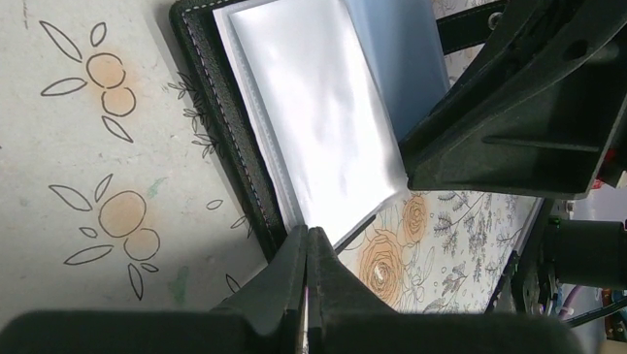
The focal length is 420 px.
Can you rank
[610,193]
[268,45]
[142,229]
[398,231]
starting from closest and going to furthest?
[142,229], [268,45], [398,231], [610,193]

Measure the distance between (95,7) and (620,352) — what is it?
0.809 m

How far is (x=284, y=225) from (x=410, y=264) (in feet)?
0.334

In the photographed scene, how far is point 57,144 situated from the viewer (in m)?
0.097

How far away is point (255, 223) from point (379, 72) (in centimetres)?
9.2

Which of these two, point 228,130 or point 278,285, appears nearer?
point 278,285

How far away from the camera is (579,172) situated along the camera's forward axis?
0.596ft

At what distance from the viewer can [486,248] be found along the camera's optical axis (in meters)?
0.305

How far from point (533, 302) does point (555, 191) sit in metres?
0.219

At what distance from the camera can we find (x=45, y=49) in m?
0.095

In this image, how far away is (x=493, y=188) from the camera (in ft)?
0.597

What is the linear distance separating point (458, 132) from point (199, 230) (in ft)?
0.362

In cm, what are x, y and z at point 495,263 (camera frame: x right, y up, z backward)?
(14.0, -6.7, -31.9)

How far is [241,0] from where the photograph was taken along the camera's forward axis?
0.130 metres

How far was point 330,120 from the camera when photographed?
15.7 cm

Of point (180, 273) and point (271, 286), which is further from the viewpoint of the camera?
point (180, 273)

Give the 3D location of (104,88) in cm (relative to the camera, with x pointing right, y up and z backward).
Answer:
(-5.3, 2.2, -10.5)

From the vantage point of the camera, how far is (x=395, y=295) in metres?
0.208

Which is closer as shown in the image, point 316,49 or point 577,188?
point 316,49

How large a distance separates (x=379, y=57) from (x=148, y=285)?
13.3 cm

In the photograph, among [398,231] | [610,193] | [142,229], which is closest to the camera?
[142,229]

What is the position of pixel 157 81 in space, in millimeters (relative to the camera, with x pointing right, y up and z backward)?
(-43, 26, -116)

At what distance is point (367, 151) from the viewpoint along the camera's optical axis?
0.560ft
